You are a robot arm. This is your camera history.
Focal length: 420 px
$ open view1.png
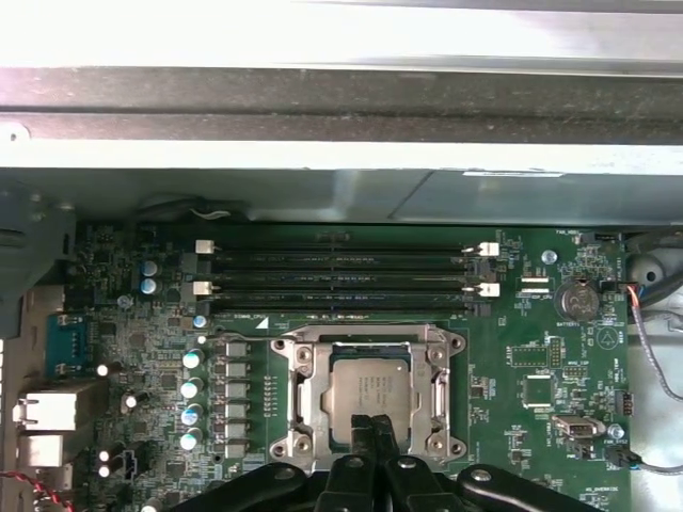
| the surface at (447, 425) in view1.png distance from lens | 219 mm |
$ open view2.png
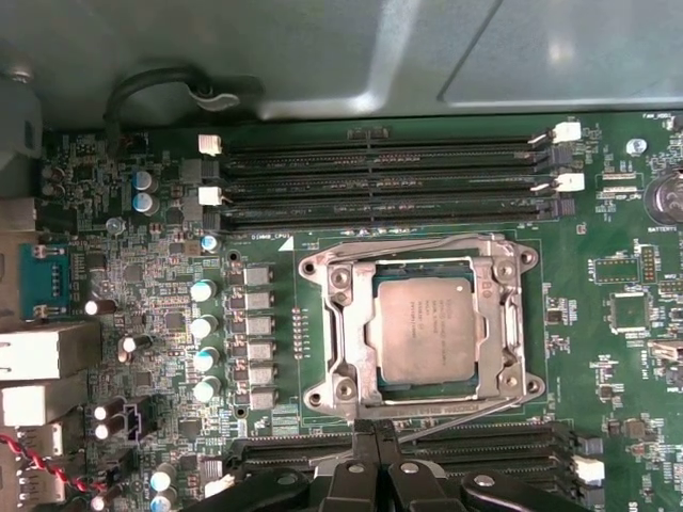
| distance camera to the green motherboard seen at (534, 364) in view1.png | 228 mm |
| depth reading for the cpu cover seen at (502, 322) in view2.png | 177 mm |
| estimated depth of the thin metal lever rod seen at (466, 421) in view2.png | 181 mm |
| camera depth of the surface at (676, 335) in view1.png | 248 mm |
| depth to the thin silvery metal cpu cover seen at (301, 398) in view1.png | 218 mm |
